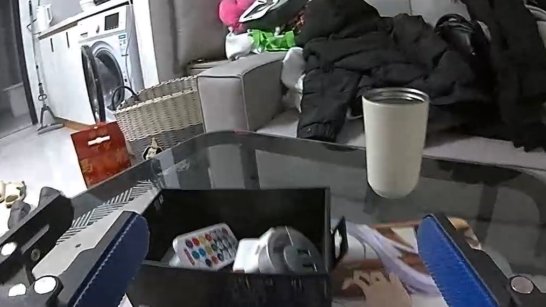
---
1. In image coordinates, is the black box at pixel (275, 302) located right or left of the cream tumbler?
left
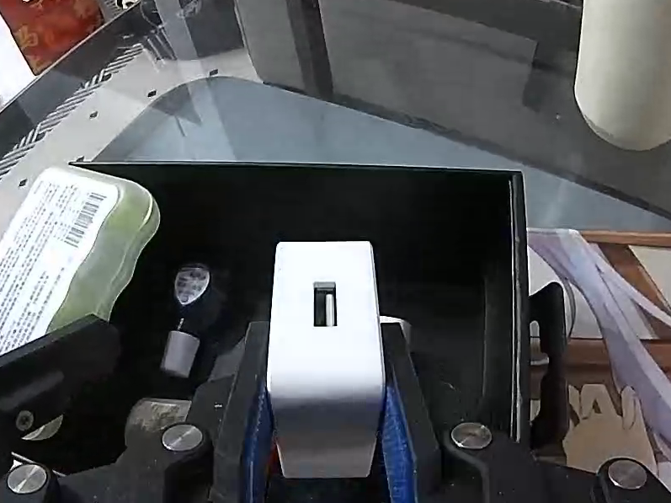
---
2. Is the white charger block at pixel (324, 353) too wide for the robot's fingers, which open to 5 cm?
no
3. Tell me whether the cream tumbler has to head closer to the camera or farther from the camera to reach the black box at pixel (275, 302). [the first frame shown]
closer
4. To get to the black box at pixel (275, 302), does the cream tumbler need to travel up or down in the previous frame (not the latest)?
down
